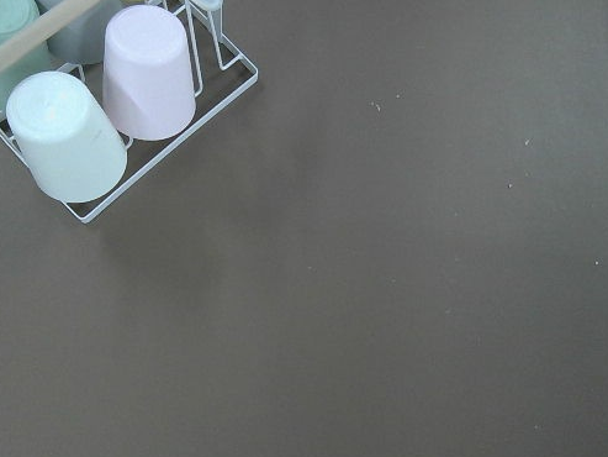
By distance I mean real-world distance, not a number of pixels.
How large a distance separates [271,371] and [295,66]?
31.3 cm

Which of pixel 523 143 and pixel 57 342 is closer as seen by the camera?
pixel 57 342

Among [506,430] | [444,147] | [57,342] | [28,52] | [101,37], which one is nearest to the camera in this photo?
[28,52]

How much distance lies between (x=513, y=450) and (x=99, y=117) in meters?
0.47

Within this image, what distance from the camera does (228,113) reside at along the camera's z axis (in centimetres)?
58.3

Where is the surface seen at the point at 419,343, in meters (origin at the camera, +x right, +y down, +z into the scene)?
(0.111, 0.111, 0.551)

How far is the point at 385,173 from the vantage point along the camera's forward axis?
1.936 ft

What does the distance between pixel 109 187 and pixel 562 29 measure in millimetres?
534

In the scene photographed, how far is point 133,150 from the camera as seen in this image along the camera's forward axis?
557 mm

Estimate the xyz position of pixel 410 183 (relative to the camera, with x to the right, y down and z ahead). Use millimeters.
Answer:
(108, -46, 591)

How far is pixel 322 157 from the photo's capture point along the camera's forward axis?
1.919 ft

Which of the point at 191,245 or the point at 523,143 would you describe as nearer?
the point at 191,245

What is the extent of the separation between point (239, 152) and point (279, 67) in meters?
0.10

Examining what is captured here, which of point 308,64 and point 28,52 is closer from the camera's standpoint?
point 28,52

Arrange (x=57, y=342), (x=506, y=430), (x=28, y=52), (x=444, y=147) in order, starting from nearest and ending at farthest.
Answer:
(x=28, y=52)
(x=57, y=342)
(x=506, y=430)
(x=444, y=147)

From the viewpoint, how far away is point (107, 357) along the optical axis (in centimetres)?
50.6

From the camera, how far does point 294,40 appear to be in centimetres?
61.4

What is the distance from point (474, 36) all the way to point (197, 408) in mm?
489

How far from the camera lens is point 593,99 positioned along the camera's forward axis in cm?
64.8

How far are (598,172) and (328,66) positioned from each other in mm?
311

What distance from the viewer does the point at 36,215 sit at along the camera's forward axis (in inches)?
20.81

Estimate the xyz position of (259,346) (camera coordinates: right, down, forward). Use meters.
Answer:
(-0.041, 0.109, 0.528)

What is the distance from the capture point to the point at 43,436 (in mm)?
482
